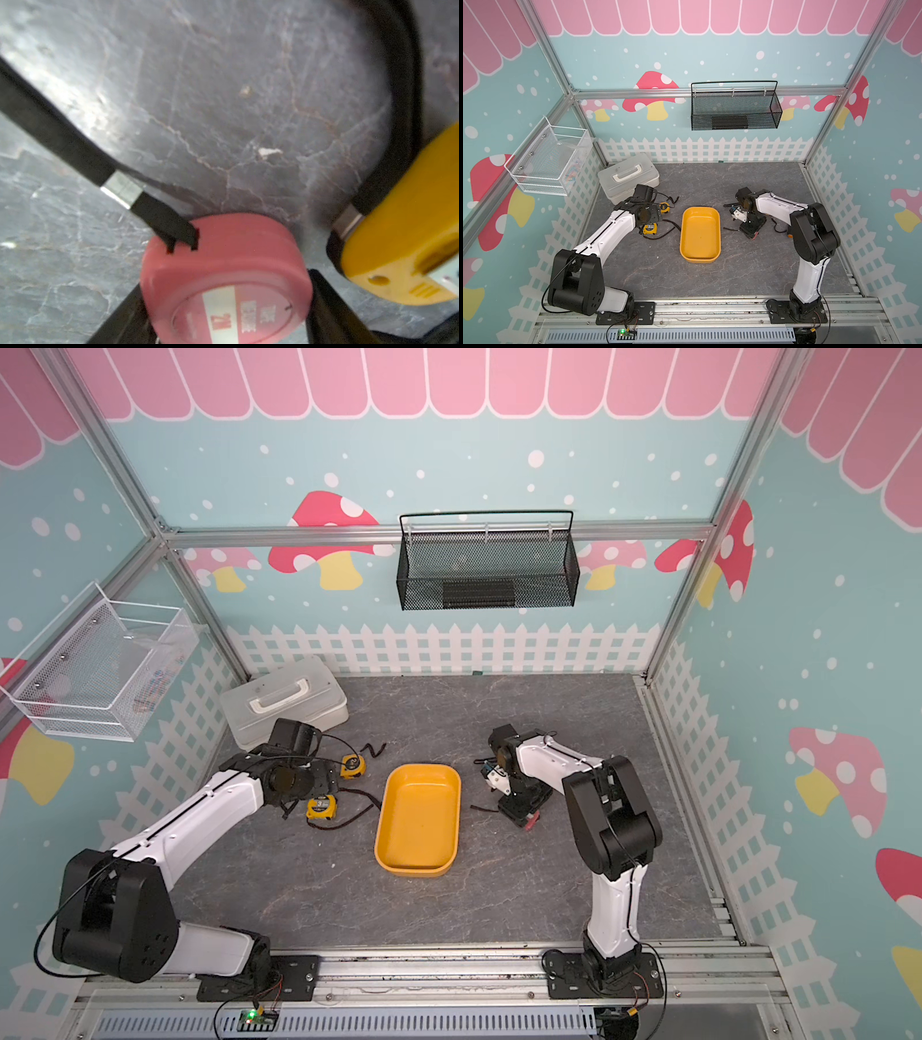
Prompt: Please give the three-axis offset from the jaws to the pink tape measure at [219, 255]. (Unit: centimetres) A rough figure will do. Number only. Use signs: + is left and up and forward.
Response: 0, 3, -1

